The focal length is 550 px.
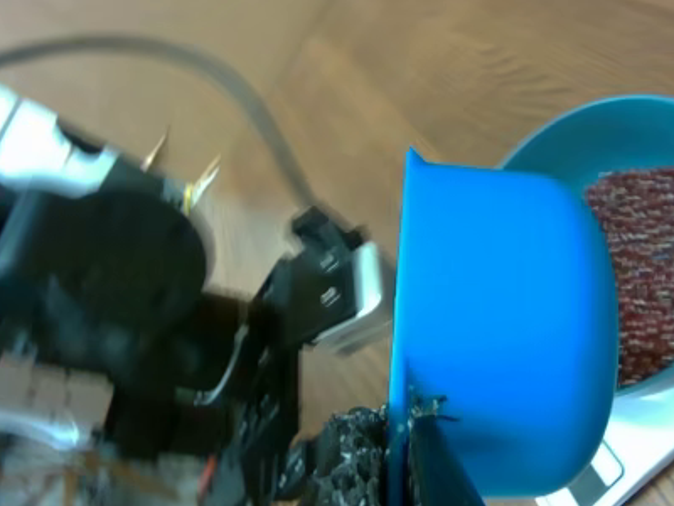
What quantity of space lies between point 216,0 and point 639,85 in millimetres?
757

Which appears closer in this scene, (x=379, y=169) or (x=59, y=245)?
(x=59, y=245)

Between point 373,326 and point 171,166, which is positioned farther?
point 171,166

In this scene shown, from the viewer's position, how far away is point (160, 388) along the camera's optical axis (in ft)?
0.96

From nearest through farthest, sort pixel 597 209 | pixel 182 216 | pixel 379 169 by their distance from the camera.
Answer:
1. pixel 182 216
2. pixel 597 209
3. pixel 379 169

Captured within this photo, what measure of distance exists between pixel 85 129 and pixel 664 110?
3.359 feet

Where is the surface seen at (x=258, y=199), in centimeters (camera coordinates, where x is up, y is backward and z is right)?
(8.6, -89.4, -12.1)

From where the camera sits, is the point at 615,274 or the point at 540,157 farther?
the point at 540,157

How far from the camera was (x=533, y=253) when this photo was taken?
10.6 centimetres

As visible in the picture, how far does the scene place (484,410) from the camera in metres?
0.10

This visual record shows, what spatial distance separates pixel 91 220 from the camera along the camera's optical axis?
21.0cm

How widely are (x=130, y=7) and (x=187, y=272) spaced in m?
0.85

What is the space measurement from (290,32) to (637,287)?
2.843 feet

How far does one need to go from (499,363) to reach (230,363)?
21.1cm

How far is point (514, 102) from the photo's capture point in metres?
0.50

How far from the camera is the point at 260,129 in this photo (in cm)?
100.8

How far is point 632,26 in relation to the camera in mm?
422

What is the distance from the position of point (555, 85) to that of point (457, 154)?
0.12m

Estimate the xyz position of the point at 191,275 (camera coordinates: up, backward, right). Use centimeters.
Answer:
(-0.9, -22.2, -5.6)

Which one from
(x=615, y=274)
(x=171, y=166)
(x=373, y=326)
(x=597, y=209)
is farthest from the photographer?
(x=171, y=166)

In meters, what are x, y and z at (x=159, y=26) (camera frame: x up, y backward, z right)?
(0.383, -0.949, -0.296)

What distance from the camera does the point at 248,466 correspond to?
313 mm

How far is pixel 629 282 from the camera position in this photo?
11.46 inches
